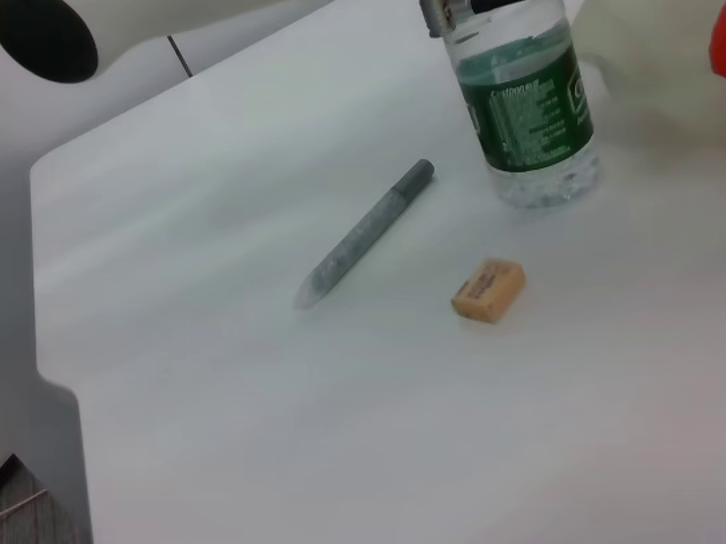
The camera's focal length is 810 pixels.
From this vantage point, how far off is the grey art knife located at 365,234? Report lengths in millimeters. approximately 473 millimeters
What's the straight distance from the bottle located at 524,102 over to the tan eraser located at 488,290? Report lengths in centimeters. approximately 9.5 centimeters
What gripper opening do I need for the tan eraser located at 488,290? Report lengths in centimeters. approximately 2.4 centimeters
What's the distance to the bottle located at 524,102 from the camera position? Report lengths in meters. approximately 0.401 meters
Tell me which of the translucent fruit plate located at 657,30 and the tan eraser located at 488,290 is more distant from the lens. the translucent fruit plate
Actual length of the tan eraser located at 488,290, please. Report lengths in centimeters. approximately 3.5 centimeters
